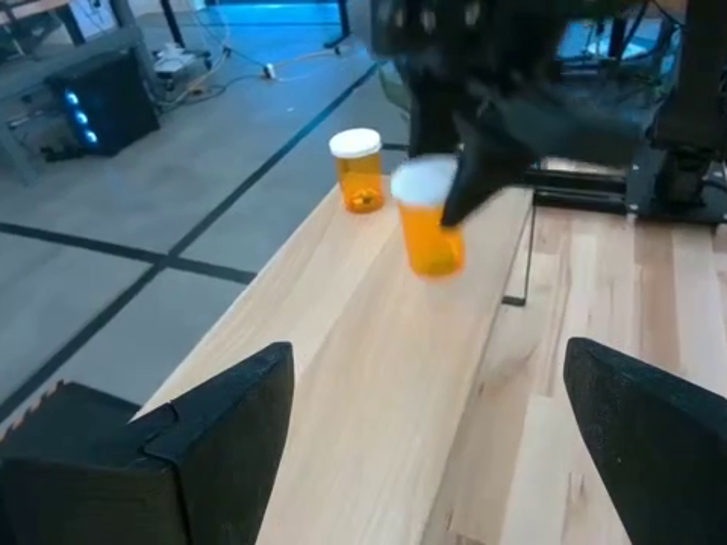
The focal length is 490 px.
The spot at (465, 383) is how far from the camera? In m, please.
0.299 m
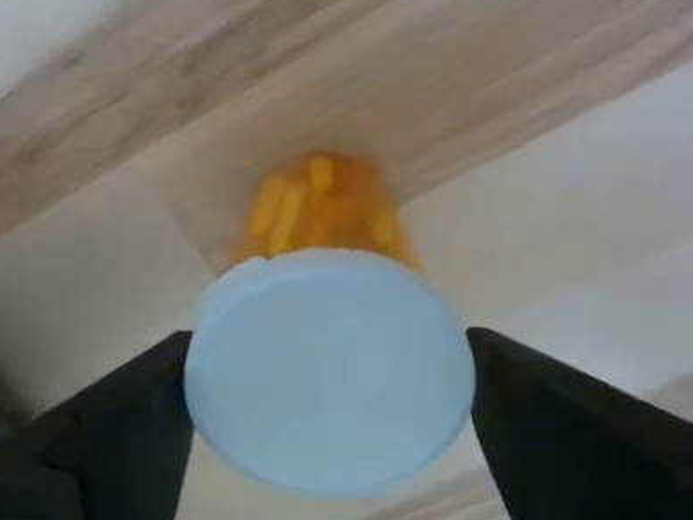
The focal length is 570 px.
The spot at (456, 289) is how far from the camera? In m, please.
0.155 m
